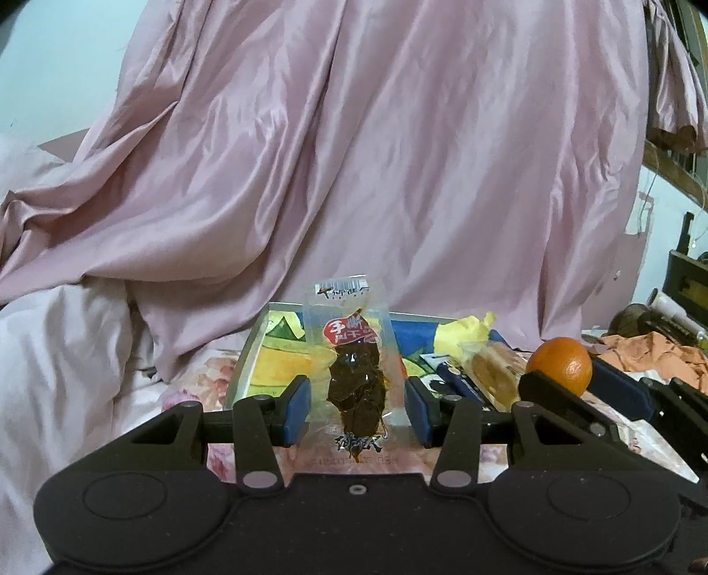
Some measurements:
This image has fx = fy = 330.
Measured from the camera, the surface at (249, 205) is 38 centimeters away.
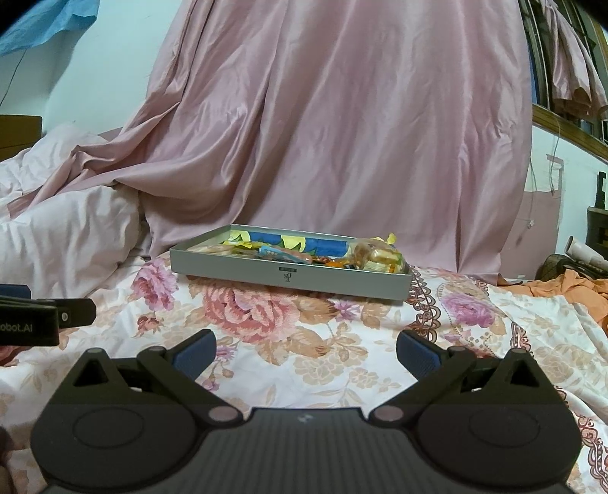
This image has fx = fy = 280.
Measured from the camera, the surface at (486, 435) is 4 centimeters away.
